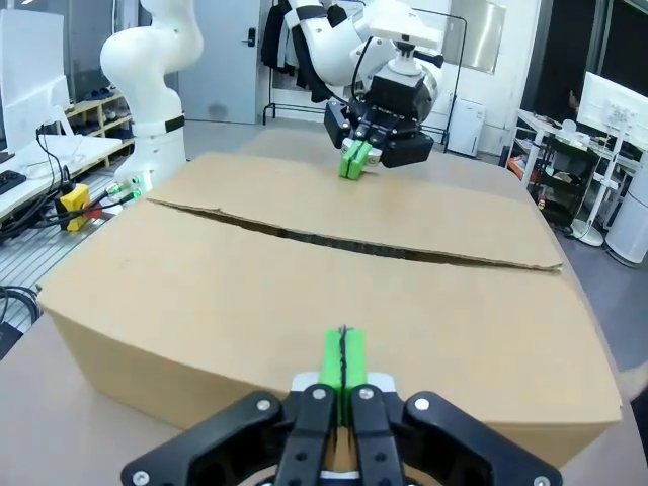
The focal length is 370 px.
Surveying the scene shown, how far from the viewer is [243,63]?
11.192 feet

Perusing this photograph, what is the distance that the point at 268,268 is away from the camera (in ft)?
0.651

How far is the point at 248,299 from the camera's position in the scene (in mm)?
178

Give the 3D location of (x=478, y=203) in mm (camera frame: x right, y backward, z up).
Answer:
(146, -319, 47)

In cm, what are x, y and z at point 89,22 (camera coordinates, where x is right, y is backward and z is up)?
(-207.8, -223.2, 203.5)

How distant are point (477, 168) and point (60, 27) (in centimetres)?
142.5

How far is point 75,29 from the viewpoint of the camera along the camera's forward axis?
2118mm

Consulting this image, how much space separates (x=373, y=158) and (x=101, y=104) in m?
3.176

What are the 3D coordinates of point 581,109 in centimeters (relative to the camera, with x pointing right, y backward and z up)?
(192.9, -206.9, 107.1)

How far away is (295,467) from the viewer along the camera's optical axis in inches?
3.14

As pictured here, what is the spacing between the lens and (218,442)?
0.085m

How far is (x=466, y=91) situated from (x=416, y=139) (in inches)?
148.03

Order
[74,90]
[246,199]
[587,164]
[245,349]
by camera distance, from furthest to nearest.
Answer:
[74,90]
[587,164]
[246,199]
[245,349]

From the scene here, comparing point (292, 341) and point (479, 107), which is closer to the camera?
point (292, 341)

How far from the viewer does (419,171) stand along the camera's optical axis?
66.2 centimetres

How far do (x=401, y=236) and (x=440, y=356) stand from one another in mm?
117

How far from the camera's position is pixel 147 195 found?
28.3cm

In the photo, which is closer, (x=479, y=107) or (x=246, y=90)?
(x=479, y=107)

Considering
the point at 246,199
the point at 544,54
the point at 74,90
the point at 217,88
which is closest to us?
the point at 246,199

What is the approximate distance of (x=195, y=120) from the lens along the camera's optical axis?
383.6 centimetres

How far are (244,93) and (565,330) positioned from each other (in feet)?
13.114

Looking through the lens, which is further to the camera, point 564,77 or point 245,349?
point 564,77

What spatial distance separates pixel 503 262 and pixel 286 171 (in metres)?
0.213
